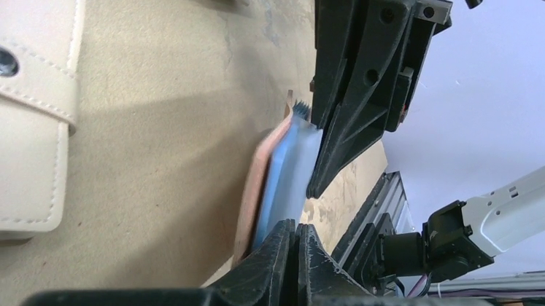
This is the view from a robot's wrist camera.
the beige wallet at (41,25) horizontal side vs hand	left
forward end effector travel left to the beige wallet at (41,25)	3.8 centimetres
